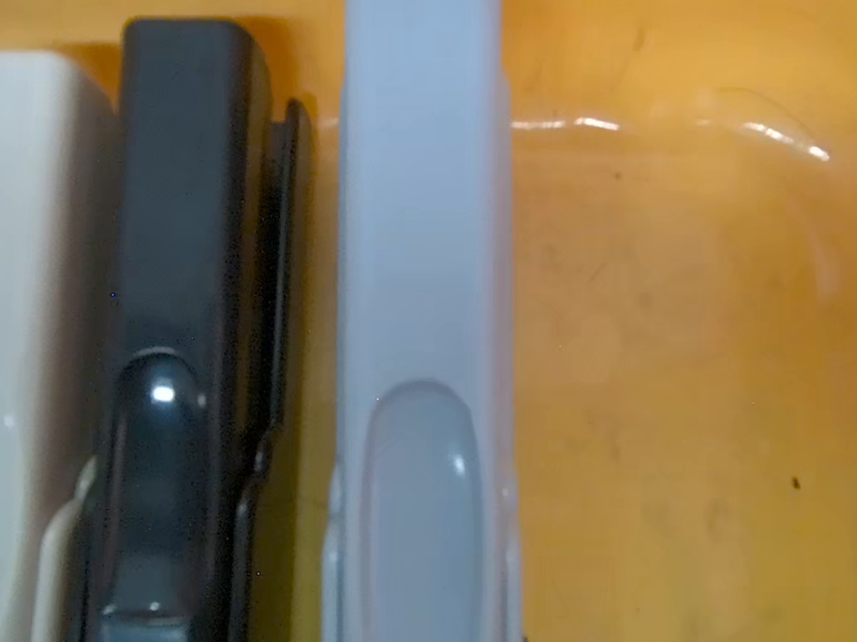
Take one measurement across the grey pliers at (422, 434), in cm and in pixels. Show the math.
Actual size ≈ 2.5 cm
Opposite edges: (337, 434), (513, 434)
Apparent size = 513 - 337 = 176 px
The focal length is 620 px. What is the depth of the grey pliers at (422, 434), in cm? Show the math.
Depth = focal length × actual size / apparent size = 620 × 2.5 / 176 = 8.8 cm
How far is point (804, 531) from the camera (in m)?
0.124
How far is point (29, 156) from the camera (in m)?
0.095
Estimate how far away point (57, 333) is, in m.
0.096
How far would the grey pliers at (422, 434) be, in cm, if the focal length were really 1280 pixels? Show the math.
Depth = focal length × actual size / apparent size = 1280 × 2.5 / 176 = 18.2 cm
